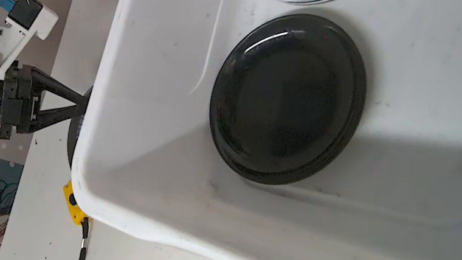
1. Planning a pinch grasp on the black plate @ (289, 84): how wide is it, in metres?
Just about 0.148 m.
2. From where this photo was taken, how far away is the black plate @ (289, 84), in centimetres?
Around 38.0 cm.
